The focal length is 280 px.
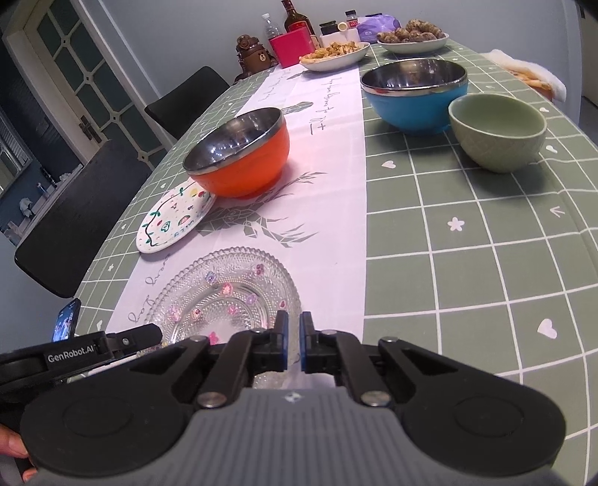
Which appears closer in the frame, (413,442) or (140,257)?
(413,442)

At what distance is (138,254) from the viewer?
353 mm

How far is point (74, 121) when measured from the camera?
1.384 meters

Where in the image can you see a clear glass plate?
(224, 295)

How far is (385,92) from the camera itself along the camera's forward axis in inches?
9.39

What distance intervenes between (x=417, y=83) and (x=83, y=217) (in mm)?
694

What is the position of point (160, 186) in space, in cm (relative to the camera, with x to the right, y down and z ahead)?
(-25.9, -12.6, 48.6)

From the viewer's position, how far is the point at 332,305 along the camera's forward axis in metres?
0.193

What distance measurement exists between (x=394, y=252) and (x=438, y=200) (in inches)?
2.66

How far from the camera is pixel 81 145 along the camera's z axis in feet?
4.815

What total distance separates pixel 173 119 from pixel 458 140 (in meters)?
0.799

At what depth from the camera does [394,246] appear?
0.204 metres

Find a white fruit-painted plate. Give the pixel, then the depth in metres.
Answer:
(174, 223), 0.352 metres

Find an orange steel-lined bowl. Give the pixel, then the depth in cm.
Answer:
(243,164), 26.3 cm

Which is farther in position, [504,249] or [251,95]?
[251,95]

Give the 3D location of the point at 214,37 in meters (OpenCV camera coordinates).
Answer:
(-0.346, -0.919, 0.900)

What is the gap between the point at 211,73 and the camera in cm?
91.0

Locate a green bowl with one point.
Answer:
(497, 135)

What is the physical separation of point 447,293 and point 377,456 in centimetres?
15.2

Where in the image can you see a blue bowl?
(411, 101)

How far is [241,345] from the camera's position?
8.6cm

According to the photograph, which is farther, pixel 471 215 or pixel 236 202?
pixel 236 202
